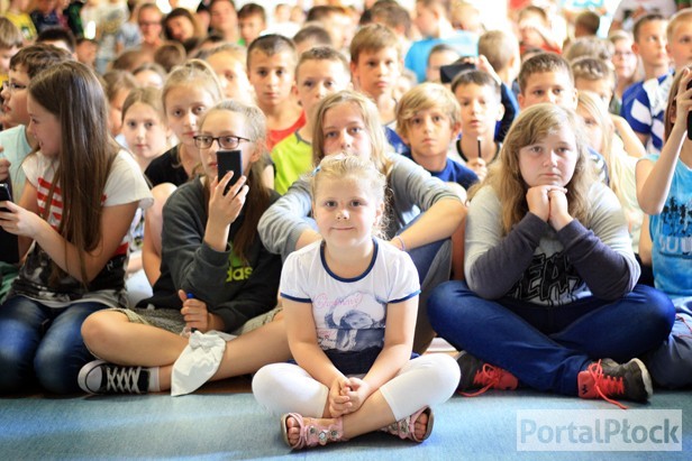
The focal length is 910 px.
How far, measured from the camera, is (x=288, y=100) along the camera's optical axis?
378 centimetres

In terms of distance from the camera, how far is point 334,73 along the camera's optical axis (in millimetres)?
3240

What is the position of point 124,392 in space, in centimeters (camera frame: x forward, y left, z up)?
(233, 57, -41)

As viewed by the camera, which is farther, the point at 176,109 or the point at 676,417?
the point at 176,109

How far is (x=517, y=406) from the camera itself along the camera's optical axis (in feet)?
6.98

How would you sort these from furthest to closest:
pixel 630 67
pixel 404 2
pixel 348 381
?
pixel 404 2 > pixel 630 67 > pixel 348 381

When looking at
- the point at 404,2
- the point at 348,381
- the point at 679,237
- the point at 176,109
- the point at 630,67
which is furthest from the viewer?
the point at 404,2

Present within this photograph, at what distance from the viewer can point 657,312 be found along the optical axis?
7.27 feet

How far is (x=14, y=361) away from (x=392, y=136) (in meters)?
1.55

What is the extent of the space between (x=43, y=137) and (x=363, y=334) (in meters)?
1.08

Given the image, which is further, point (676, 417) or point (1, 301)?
point (1, 301)

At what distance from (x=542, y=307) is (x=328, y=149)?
727mm

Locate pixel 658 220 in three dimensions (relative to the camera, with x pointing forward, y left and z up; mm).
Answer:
(2447, -837, 27)

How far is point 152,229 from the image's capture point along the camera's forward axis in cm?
280

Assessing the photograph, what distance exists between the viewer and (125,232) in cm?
257

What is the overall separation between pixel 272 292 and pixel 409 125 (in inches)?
33.7

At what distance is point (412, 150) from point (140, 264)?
103 cm

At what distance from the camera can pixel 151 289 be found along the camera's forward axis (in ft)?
9.73

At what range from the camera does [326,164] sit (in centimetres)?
205

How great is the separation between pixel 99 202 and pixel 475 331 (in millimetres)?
1073

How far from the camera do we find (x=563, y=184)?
7.61 ft

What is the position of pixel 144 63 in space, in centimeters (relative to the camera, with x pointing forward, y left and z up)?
(505, 111, 93)

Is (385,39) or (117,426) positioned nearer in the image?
(117,426)
